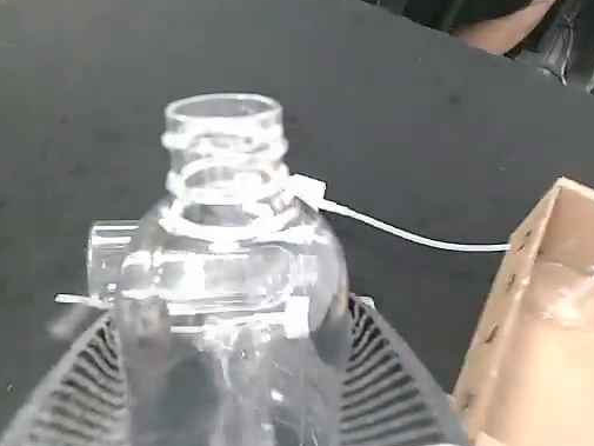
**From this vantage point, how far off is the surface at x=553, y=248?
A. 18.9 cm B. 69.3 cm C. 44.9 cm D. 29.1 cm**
D

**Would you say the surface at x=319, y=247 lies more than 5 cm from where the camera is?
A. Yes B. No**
A

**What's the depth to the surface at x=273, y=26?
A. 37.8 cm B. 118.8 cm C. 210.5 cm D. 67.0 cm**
A

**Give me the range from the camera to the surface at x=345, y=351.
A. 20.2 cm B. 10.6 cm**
B

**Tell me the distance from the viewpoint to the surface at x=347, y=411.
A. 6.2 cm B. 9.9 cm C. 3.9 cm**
B

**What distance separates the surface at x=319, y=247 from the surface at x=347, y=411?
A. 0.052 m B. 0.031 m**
B

